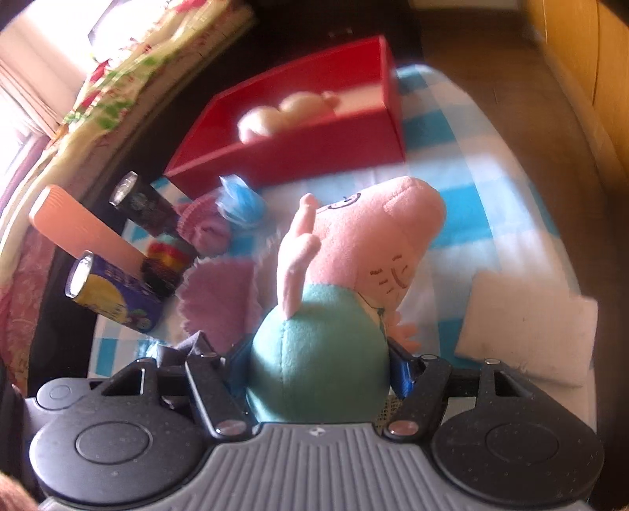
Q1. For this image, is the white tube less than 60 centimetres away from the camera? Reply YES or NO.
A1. This photo doesn't show any white tube.

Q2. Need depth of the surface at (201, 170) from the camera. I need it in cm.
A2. 29.5 centimetres

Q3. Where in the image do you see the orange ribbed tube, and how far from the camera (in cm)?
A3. (82, 232), 25.0 centimetres

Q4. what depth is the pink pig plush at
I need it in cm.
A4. 11.6 centimetres

